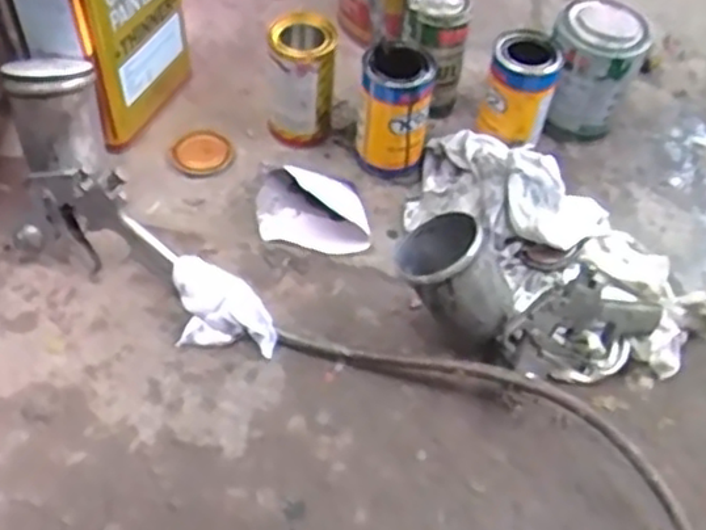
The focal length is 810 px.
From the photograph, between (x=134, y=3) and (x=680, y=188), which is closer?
(x=134, y=3)

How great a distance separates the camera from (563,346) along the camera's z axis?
0.728m

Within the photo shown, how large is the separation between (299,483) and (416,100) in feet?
1.229

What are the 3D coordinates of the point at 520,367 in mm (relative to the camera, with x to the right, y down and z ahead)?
(147, 90, 704)

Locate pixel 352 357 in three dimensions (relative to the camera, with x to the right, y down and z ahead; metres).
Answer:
(0.000, 0.084, 0.735)

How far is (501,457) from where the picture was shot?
69.7 cm

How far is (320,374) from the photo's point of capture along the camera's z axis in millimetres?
737

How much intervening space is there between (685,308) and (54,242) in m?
0.589

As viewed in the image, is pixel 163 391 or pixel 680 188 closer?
pixel 163 391

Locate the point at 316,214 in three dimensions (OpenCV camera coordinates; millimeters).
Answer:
(-36, -51, 819)

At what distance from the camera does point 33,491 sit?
2.196 feet

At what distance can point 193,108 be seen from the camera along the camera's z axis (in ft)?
3.032

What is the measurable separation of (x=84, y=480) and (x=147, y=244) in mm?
208

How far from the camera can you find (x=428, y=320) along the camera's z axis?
76.3 centimetres

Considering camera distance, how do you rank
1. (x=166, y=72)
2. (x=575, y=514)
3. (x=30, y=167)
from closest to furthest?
1. (x=575, y=514)
2. (x=30, y=167)
3. (x=166, y=72)

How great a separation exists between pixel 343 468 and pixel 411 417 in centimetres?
7.6

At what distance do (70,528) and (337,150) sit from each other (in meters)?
0.452

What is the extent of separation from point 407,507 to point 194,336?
24.4cm

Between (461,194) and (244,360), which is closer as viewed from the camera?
(244,360)

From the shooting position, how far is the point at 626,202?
87.5 cm

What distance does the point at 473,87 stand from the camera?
977 mm

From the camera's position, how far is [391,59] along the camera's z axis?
81.0cm

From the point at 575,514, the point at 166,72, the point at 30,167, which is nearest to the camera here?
the point at 575,514
